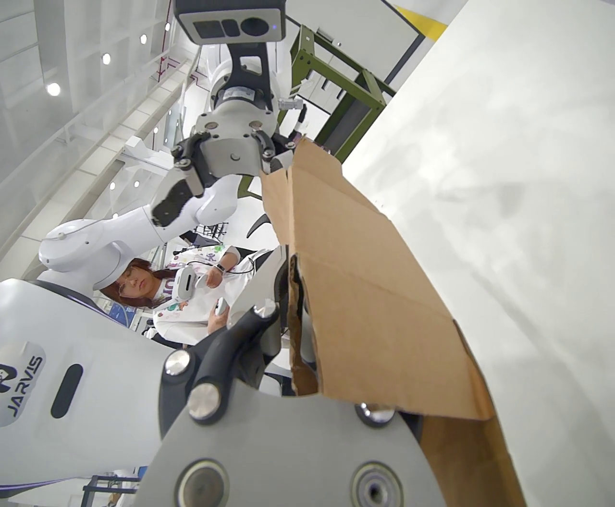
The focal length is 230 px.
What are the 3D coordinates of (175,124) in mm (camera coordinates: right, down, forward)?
(-3043, -2751, 5310)

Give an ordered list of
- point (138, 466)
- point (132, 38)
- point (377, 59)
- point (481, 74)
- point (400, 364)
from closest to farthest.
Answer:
point (400, 364), point (481, 74), point (138, 466), point (377, 59), point (132, 38)

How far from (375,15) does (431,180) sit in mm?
1275

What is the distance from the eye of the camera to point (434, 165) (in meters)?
0.32

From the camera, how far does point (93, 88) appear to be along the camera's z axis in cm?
389.1

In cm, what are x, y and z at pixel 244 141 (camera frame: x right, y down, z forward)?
(-4.8, -8.0, 18.5)

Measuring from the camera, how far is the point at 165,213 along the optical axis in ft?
0.58

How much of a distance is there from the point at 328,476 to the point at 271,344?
0.138 ft

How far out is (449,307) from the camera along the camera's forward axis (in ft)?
0.84

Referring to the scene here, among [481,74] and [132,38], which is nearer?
[481,74]

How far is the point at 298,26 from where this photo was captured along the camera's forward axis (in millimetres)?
1135

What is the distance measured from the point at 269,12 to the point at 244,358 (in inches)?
7.05

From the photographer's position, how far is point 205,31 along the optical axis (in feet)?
0.45

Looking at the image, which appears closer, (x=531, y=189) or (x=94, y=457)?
(x=531, y=189)

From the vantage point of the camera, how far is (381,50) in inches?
45.43

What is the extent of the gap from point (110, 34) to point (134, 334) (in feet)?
19.84

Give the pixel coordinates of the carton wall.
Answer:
(365,298)

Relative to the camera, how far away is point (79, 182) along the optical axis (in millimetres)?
3872
